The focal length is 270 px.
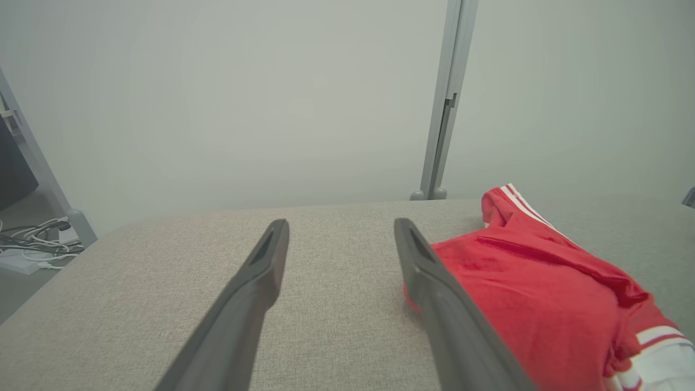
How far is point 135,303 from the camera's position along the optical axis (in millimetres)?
267

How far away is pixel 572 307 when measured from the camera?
6.58 inches

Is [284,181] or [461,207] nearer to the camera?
[461,207]

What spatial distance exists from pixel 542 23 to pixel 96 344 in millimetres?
943

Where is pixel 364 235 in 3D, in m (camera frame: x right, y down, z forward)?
(0.022, 0.039, 0.367)

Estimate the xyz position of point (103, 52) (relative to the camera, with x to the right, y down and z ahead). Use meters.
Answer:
(-0.507, -0.323, 0.524)

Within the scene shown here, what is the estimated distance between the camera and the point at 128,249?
0.355m

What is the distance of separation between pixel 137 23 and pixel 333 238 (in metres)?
0.595

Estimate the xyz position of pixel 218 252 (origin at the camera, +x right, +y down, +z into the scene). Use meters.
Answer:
(-0.165, 0.058, 0.338)

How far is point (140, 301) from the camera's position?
26.9 cm

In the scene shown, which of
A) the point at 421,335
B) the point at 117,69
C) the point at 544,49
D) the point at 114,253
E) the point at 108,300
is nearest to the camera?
the point at 421,335

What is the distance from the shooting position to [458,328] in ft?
0.205

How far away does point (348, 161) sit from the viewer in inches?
27.89

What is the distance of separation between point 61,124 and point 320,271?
2.425 feet

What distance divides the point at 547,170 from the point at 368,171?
0.551 metres

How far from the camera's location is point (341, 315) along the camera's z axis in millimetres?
251

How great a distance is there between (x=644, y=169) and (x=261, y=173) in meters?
1.197

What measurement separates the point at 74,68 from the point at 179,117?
8.82 inches

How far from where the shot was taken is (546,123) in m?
0.713

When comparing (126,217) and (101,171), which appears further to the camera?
(126,217)

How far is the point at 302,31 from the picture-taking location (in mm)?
553

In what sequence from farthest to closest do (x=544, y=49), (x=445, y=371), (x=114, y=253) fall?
(x=544, y=49) > (x=114, y=253) > (x=445, y=371)

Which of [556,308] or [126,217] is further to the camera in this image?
[126,217]
